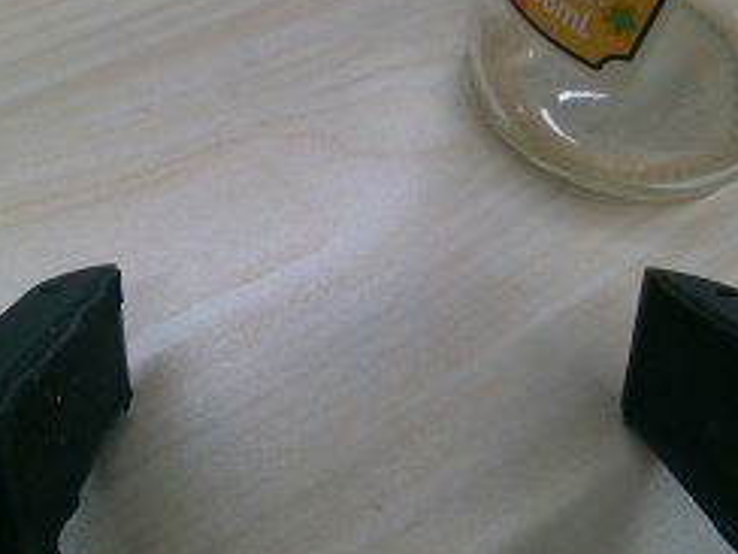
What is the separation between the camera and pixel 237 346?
0.106 metres

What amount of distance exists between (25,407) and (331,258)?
62 millimetres

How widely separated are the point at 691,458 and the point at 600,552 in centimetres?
2.2

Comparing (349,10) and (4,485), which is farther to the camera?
(349,10)

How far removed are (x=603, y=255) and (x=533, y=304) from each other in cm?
1.6

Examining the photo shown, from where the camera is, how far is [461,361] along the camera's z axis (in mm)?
107

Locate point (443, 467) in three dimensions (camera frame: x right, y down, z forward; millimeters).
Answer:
(11, 28, 99)

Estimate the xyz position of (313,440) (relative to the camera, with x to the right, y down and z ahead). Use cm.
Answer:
(-0.9, 2.5, 10.0)

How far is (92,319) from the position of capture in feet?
0.249

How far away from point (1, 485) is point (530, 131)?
0.334 feet

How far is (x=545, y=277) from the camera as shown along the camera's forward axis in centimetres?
11.5

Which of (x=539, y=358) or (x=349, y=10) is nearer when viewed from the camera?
(x=539, y=358)

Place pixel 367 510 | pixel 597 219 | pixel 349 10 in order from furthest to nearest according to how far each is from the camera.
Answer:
pixel 349 10 → pixel 597 219 → pixel 367 510

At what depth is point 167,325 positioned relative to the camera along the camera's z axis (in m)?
0.107

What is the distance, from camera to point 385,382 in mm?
105

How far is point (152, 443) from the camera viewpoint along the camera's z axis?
0.098 m

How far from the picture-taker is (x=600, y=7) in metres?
0.090
